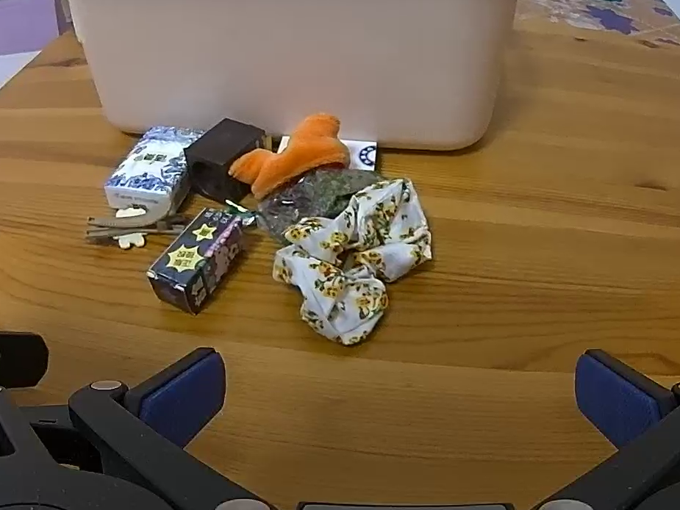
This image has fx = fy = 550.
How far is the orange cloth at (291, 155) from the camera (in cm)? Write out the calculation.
Real size ≈ 6.2 cm
Edges: (233, 178), (338, 137)
Apparent size = √((338 - 233)² + (178 - 137)²) = 113 px
Depth = focal length × real size / apparent size = 550 × 6.2 / 113 = 30.2 cm
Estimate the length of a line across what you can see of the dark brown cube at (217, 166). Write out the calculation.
Real size ≈ 5.0 cm
Edges: (207, 198), (234, 119)
Apparent size = √((234 - 207)² + (198 - 119)²) = 83 px
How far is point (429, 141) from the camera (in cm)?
34.0
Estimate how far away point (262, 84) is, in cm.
31.0
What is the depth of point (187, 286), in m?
0.24
